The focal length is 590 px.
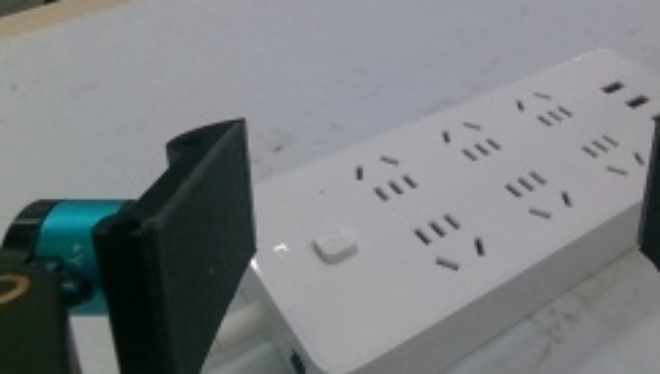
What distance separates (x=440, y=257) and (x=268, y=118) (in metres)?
0.146

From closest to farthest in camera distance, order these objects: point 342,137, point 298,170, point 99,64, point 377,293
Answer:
point 377,293
point 298,170
point 342,137
point 99,64

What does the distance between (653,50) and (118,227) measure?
1.190 feet

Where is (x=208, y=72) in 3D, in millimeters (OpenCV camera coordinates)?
(-68, -66, 345)

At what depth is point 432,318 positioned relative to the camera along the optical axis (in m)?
0.176

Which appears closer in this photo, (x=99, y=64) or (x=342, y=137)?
(x=342, y=137)

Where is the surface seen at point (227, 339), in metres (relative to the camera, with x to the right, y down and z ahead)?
(-0.031, 0.048, 0.193)

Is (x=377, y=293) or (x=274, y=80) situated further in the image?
(x=274, y=80)

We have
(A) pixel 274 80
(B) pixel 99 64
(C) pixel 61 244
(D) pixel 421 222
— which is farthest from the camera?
(B) pixel 99 64

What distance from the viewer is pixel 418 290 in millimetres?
183

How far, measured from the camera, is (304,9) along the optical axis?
15.95 inches

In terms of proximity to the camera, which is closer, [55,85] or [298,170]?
[298,170]

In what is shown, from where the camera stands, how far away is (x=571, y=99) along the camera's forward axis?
0.256 metres

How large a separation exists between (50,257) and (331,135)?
217 millimetres

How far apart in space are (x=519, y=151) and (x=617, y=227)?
47mm

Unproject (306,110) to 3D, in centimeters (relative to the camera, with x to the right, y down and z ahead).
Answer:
(-1.1, -4.0, 31.2)

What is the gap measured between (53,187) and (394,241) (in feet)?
0.538

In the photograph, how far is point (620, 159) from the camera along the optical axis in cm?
22.3

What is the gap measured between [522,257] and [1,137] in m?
0.257

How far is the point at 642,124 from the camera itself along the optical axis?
239 millimetres

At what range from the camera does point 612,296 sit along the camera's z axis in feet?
0.692

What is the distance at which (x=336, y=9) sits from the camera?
0.403 meters

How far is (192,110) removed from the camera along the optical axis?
1.040ft
